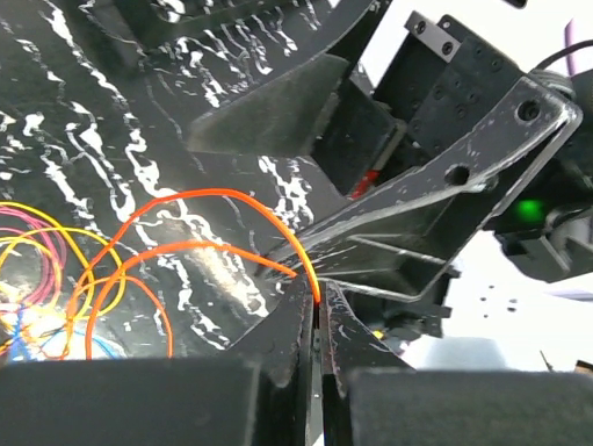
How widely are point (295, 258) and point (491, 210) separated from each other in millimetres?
80

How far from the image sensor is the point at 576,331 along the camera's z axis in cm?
42.1

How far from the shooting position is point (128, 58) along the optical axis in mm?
475

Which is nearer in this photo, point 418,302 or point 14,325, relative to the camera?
point 14,325

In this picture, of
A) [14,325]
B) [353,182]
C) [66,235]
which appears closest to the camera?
[353,182]

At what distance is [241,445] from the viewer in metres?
0.033

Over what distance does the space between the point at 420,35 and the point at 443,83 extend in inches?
1.26

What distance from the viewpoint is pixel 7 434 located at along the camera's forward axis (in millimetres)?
32

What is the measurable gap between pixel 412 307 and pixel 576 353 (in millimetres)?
165

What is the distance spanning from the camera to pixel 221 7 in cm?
55.4

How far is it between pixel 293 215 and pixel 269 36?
0.237 m

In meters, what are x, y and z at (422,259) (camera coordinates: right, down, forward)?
(0.055, 0.016, 0.194)

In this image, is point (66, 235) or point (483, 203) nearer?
point (483, 203)

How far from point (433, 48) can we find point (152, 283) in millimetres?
350

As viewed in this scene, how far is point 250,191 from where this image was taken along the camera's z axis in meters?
0.540

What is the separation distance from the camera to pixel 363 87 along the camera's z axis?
0.241 metres

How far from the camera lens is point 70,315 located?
15.87 inches

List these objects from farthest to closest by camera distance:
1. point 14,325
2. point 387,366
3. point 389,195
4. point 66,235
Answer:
point 66,235, point 14,325, point 389,195, point 387,366

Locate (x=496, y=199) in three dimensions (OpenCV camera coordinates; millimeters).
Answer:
(78, -9, 172)

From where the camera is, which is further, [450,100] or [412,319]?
[412,319]

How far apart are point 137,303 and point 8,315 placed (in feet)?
0.338

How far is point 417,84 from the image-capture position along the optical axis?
221 mm

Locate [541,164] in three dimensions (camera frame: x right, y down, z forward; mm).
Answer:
(93, -22, 166)
